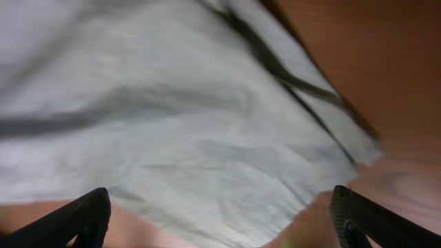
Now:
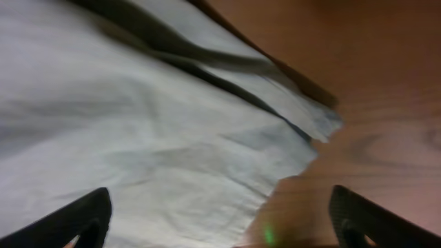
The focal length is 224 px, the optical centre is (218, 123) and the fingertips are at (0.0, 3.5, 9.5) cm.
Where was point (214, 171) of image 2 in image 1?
[271, 172]
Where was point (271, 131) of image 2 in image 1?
[325, 149]
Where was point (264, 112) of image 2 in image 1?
[325, 133]
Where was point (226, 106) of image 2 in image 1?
[300, 122]
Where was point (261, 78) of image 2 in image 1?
[331, 106]
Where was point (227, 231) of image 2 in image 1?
[266, 228]
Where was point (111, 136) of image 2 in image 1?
[207, 126]
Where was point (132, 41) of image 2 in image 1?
[262, 62]
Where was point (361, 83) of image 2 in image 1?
[403, 126]
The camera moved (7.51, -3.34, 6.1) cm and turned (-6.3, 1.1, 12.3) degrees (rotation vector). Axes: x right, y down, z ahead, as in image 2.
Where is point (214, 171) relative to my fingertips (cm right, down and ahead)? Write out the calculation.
Same point in image 1: (271, 172)
Lens distortion: small
Corrected for the turn = (271, 172) rotated by (6.3, -1.1, -12.3) degrees = (272, 135)
Shift in x = 272 − 214 = 58 px
Pixels from centre = 272 − 218 = 54 px
Depth = (focal length × move right − pixels from centre × move ahead) ÷ shift = (224 × 7.51 − 54 × 6.1) ÷ 58 = (1682.24 − 329.4) ÷ 58 = 1352.84 ÷ 58 = 23.3 cm
Right of the camera = (x − centre x) × depth ÷ focal length = (214 − 218) × 23.3 ÷ 224 = -0.4 cm
Down from the camera = (y − centre y) × depth ÷ focal length = (171 − 123) × 23.3 ÷ 224 = 5.0 cm
Offset = (right, down, depth) − fingertips = (-0.4, 5.0, 23.3) − (0.0, 3.5, 9.5) = (-0.4, 1.5, 13.8) cm
Between the fingers? no
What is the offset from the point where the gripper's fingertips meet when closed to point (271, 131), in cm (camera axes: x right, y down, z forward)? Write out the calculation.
Same point in image 1: (325, 149)
Lens distortion: small
Corrected for the turn = (325, 149) rotated by (6.3, -1.1, -12.3) degrees = (320, 102)
Shift in x = 320 − 271 = 49 px
Pixels from centre = 320 − 218 = 102 px
Depth = (focal length × move right − pixels from centre × move ahead) ÷ shift = (224 × 7.51 − 102 × 6.1) ÷ 49 = (1682.24 − 622.2) ÷ 49 = 1060.04 ÷ 49 = 21.6 cm
Right of the camera = (x − centre x) × depth ÷ focal length = (271 − 218) × 21.6 ÷ 224 = 5.1 cm
Down from the camera = (y − centre y) × depth ÷ focal length = (131 − 123) × 21.6 ÷ 224 = 0.8 cm
Offset = (right, down, depth) − fingertips = (5.1, 0.8, 21.6) − (0.0, 3.5, 9.5) = (5.1, -2.7, 12.1) cm
Between the fingers? no
